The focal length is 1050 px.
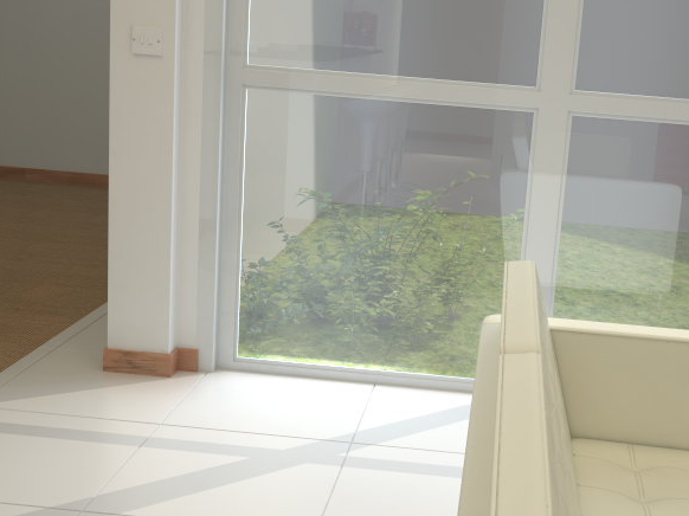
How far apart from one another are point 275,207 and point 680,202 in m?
1.63

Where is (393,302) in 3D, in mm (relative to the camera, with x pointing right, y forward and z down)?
(204, 4327, 183)

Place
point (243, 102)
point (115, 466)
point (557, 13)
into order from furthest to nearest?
point (243, 102)
point (557, 13)
point (115, 466)

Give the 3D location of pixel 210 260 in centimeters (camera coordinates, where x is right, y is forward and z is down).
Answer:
(-54, 435, 1)

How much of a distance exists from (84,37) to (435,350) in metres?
5.23

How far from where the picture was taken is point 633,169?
4051 millimetres

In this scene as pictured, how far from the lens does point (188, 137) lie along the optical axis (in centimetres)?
425

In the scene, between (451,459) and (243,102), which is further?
(243,102)

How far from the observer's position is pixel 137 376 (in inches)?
172

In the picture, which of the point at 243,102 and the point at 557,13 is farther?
the point at 243,102

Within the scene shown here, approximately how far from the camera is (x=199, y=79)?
165 inches

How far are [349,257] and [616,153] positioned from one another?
1155 mm

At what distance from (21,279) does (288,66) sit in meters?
2.34

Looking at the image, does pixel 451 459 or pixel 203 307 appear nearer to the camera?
pixel 451 459

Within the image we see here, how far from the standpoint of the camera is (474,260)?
167 inches

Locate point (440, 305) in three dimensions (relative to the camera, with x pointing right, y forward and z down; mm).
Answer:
(397, 4297, 197)

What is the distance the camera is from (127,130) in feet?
13.7

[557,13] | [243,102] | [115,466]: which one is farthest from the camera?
[243,102]

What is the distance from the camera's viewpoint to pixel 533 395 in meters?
1.65

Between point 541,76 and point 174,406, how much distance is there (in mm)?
1897

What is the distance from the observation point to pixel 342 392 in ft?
14.1

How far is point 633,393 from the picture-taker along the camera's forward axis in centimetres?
269

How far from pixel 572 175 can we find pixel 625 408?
5.18ft
